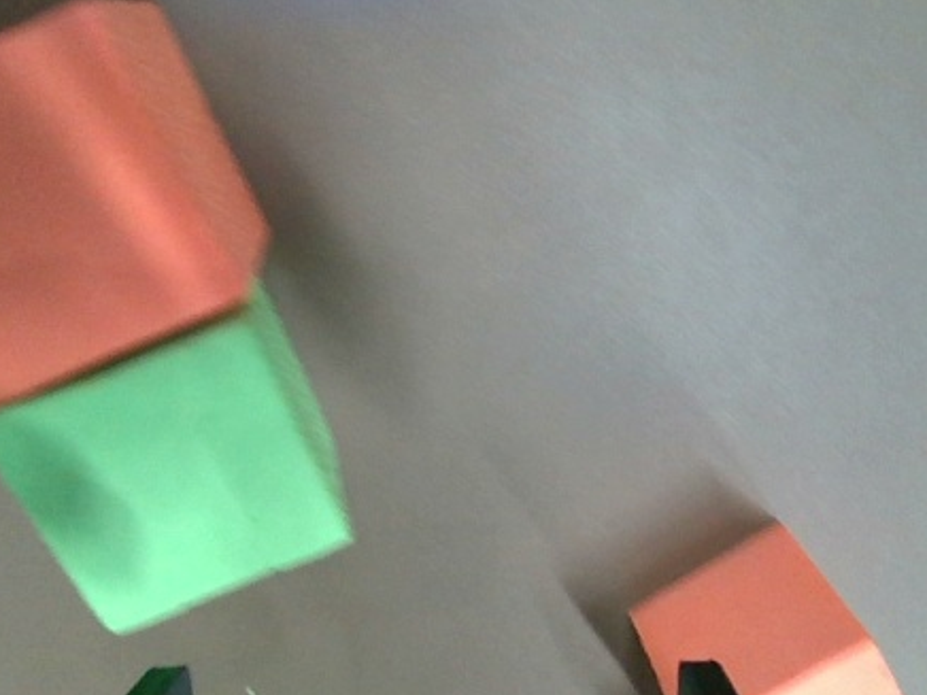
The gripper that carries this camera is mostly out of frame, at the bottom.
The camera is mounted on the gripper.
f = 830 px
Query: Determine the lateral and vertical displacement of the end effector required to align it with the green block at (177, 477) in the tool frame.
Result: Go 0.056 metres to the left and 0.037 metres up.
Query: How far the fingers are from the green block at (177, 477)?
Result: I estimate 0.069 metres.
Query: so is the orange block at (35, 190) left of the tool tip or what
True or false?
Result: True
